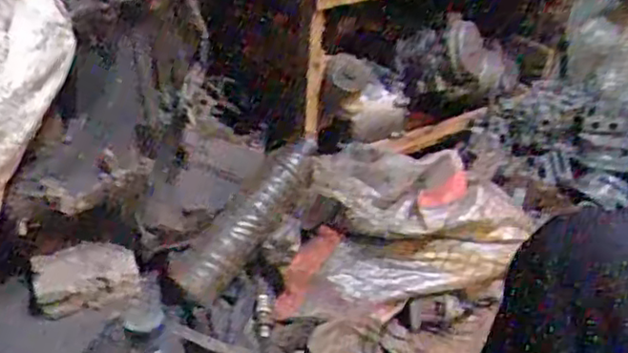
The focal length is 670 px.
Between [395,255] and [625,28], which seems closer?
[395,255]

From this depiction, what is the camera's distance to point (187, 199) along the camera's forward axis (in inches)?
41.30

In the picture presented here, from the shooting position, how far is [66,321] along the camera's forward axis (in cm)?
102.8

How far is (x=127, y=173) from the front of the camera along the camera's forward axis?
1015mm

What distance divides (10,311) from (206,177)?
14.71 inches

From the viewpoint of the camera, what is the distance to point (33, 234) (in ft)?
3.262

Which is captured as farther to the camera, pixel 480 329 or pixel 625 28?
pixel 625 28

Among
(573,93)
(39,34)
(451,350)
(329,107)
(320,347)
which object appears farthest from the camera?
(573,93)

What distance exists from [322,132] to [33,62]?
0.561 metres

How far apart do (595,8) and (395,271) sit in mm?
705

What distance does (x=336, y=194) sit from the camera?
104.6cm

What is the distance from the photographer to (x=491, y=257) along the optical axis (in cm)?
106.9

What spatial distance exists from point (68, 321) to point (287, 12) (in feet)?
1.970

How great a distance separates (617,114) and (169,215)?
0.849 m

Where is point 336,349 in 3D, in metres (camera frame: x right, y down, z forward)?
(0.030, 0.239, 0.912)

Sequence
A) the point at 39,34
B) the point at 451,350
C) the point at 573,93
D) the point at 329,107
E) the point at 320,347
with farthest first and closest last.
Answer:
the point at 573,93 → the point at 329,107 → the point at 451,350 → the point at 320,347 → the point at 39,34

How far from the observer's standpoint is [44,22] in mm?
809

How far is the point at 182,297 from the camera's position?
105.0 cm

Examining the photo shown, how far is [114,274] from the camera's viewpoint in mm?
1053

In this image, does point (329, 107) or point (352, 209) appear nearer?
point (352, 209)

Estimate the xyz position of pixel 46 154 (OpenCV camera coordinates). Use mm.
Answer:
(-390, -33, 944)

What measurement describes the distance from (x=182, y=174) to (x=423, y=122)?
49.7 centimetres

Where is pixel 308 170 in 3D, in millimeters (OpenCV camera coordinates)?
(-10, -9, 1074)
